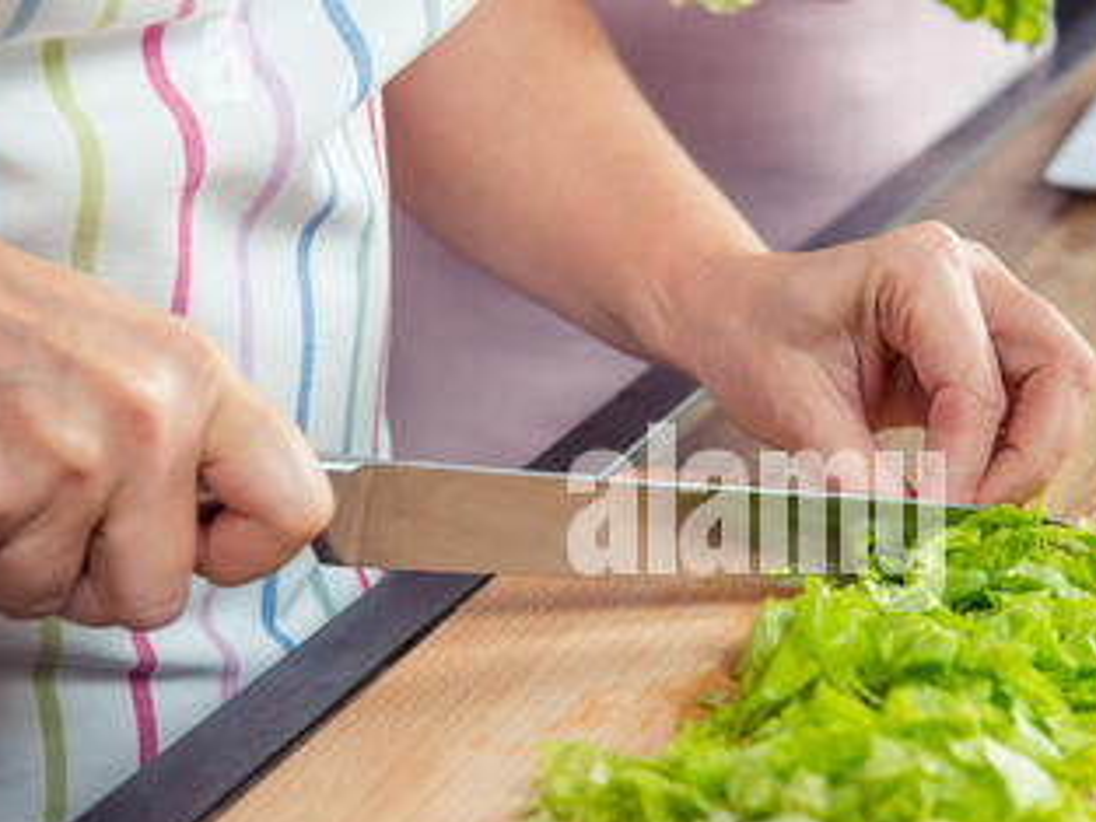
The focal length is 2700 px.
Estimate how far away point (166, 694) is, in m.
0.909
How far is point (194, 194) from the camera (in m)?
0.889
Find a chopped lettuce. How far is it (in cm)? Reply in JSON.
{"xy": [894, 753], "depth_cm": 71.1}
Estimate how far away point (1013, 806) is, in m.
0.707
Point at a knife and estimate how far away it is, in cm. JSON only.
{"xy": [604, 522], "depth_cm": 83.2}
